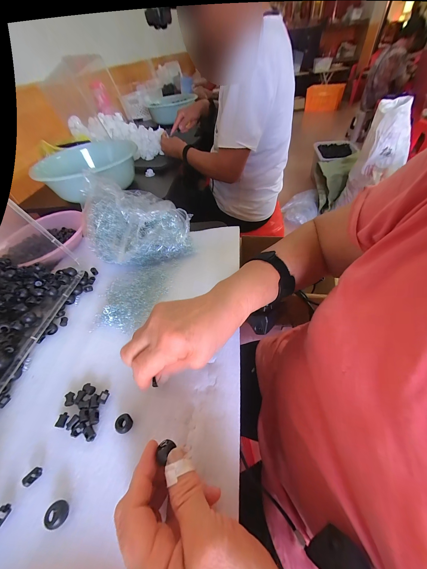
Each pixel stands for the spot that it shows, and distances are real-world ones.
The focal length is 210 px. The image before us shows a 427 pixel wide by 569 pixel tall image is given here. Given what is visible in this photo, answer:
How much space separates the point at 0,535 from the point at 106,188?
45.5 cm

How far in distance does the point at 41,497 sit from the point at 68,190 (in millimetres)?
629

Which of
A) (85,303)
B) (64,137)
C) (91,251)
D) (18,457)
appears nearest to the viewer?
(18,457)

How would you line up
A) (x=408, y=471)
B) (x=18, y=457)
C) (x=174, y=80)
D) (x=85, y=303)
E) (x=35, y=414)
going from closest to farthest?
(x=408, y=471)
(x=18, y=457)
(x=35, y=414)
(x=85, y=303)
(x=174, y=80)

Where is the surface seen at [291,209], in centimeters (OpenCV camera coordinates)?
(63.9, -61.8, 175.2)

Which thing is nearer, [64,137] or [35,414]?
[35,414]

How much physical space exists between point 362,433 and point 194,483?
14.0 centimetres

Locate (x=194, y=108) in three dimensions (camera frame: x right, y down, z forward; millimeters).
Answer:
(-68, -637, 772)

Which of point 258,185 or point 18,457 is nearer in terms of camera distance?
point 18,457

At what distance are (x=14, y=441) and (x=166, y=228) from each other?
34.2 cm

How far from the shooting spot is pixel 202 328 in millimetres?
203

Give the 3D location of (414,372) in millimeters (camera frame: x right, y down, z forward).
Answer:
(145, 64, 154)

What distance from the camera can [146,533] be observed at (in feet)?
0.453

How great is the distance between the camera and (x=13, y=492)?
0.677 feet

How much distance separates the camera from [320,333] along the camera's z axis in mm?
241

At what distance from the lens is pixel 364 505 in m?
0.170

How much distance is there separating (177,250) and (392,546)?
15.78 inches

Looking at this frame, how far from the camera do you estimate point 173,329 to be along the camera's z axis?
191 millimetres

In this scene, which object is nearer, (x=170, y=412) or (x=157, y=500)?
(x=157, y=500)

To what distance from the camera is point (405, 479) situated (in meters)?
0.149

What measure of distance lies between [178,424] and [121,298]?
20.5 cm

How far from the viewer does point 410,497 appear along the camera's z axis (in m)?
0.145

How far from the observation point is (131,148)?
655 mm
